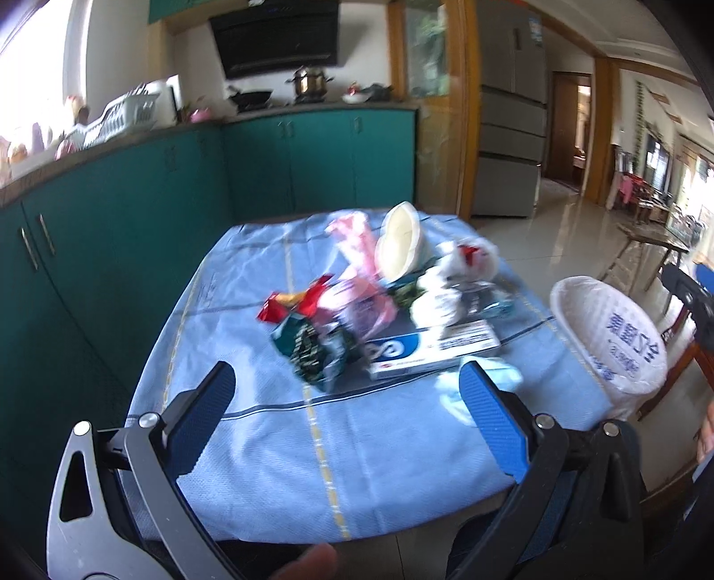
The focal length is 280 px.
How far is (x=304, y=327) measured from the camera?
0.250 metres

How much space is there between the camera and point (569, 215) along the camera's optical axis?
2.073 meters

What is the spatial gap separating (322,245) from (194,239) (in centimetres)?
94.5

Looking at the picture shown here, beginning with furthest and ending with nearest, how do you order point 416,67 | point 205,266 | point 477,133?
point 416,67 → point 477,133 → point 205,266

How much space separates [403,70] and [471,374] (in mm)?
2244

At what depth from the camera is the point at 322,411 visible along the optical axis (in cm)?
22.6

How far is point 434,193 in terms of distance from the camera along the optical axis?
1546mm

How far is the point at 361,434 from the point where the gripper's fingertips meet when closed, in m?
0.117

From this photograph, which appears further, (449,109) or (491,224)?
(491,224)

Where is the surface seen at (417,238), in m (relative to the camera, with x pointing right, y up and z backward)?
(0.079, 0.054, -0.291)

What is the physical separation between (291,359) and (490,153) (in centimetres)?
195.3

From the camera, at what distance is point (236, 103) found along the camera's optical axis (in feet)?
4.821

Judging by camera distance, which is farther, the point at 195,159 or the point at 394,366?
the point at 195,159

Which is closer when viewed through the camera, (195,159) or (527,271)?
(195,159)

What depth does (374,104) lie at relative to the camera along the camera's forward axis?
1463 mm

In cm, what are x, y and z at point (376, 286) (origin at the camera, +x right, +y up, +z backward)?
(3.4, 0.1, -30.7)

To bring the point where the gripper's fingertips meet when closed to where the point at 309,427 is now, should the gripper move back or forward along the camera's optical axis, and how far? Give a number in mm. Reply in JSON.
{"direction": "forward", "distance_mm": 82}

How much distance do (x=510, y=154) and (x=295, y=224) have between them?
6.046 feet

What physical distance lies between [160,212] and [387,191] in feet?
4.778

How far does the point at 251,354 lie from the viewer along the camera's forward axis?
0.282 m

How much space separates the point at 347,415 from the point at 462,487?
120 mm

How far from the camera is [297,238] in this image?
19.75 inches

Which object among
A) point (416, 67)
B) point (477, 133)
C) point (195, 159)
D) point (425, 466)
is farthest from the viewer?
point (416, 67)

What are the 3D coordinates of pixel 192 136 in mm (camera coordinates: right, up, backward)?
(-739, 727, -1028)

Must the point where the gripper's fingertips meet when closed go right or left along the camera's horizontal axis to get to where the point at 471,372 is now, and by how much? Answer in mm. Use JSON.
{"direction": "right", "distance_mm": 53}

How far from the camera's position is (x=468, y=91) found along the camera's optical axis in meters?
0.953

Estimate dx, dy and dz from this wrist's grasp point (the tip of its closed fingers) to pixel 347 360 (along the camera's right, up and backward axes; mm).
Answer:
(2, -33, -119)
